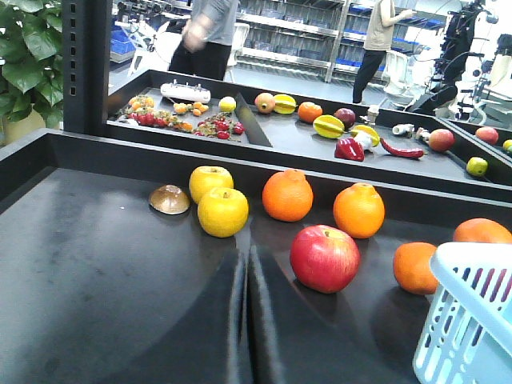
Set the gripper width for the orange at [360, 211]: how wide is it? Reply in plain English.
To grasp the orange at [360, 211], the gripper must open about 0.091 m.

